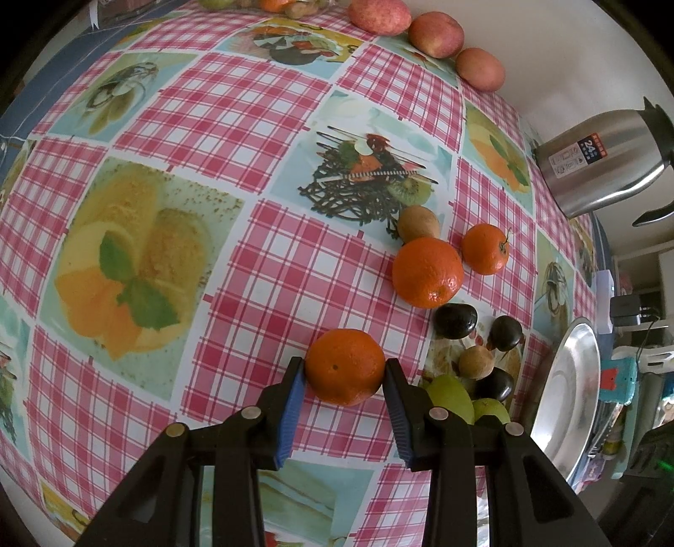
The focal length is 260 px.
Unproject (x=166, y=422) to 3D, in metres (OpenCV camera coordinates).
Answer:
(-0.090, 0.065, 0.099)

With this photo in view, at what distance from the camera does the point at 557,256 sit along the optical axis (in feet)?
0.755

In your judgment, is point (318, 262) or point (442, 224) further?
point (442, 224)

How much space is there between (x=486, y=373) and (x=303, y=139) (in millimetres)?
192

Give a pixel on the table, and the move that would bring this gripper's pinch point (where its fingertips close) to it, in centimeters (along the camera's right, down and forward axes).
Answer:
[268,269], offset (-3.7, -4.9, -0.2)

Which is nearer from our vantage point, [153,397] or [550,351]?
[153,397]

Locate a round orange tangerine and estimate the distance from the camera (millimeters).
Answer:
(344, 365), 104 millimeters

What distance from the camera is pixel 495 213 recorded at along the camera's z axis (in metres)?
0.194

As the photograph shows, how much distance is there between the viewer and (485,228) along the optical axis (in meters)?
0.150

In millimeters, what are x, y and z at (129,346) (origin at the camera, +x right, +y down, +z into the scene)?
(-109, 26, 98)

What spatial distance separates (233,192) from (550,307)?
1.003 ft

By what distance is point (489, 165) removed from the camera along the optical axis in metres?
0.201

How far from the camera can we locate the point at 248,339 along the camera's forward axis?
4.74 inches

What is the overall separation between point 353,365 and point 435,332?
0.076 metres

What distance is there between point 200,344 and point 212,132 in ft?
0.420

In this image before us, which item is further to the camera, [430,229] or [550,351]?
[550,351]

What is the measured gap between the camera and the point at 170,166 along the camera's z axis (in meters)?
0.114

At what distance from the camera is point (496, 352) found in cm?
17.5

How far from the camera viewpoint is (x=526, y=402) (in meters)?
0.181
